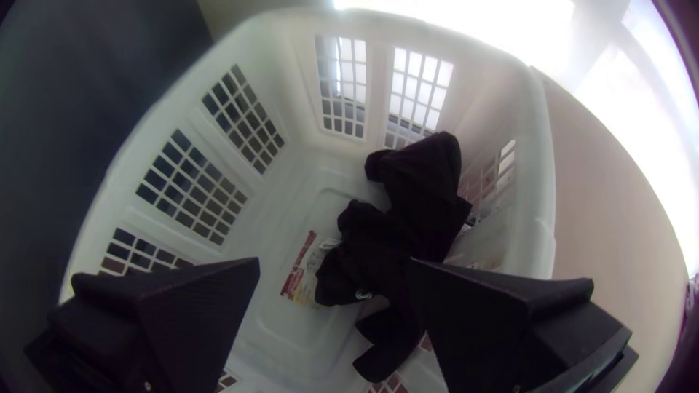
Prompt: Which object has the greater depth, the point at [331, 298] or the white plastic laundry basket at [540, 174]? If it isn't there, say "unknown".
Response: point at [331, 298]

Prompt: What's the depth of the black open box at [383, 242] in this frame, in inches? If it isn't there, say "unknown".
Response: unknown

